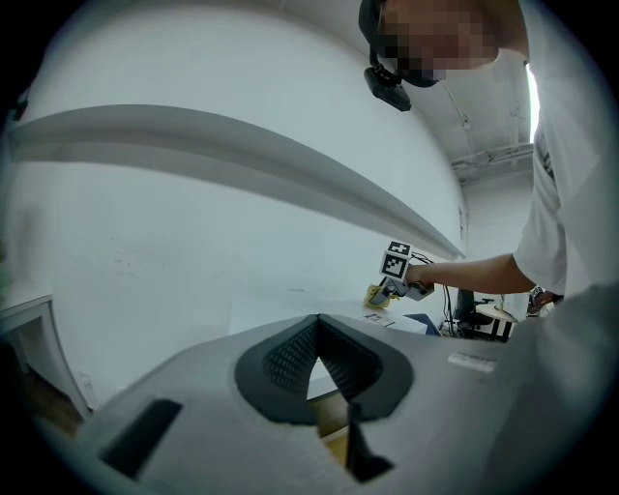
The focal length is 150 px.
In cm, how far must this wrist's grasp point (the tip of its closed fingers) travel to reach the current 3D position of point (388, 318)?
30.1

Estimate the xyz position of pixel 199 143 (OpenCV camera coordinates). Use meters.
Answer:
(-0.422, -0.391, 0.402)

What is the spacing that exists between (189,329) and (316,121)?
2.928 ft

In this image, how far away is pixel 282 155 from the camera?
1.650 ft

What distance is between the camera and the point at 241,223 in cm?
49.1

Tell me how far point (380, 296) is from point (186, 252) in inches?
24.53

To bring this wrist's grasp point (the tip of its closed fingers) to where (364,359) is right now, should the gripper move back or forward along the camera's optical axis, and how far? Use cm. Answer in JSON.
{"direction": "back", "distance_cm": 4.7}

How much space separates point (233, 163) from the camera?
47.2 cm

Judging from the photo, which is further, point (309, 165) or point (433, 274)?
point (309, 165)

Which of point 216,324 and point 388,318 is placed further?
point 216,324

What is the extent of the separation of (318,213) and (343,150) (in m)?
0.29

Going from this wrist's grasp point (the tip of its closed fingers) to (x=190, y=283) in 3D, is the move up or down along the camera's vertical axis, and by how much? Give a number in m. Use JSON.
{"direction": "down", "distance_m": 0.071}

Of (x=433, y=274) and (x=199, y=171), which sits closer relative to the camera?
(x=433, y=274)

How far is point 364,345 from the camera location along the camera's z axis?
6.5cm

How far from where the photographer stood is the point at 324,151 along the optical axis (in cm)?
47.3

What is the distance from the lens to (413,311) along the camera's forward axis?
42.88 inches

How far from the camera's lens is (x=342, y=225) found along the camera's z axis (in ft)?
2.35

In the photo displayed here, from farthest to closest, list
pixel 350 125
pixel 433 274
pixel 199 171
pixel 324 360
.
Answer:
pixel 350 125
pixel 199 171
pixel 433 274
pixel 324 360

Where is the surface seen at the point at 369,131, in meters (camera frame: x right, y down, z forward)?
(0.296, -0.589, 0.597)

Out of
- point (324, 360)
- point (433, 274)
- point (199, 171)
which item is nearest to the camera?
point (324, 360)

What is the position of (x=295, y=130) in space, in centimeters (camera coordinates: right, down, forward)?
(-5.4, -39.7, 41.6)

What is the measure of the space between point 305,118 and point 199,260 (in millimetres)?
624

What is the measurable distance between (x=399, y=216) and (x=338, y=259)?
0.61 metres

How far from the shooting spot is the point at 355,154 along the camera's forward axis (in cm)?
54.5

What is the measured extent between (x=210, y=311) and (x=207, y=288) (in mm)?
85

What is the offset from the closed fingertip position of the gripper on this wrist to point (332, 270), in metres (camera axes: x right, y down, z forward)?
(0.089, 0.057, 0.567)

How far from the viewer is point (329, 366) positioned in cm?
8.9
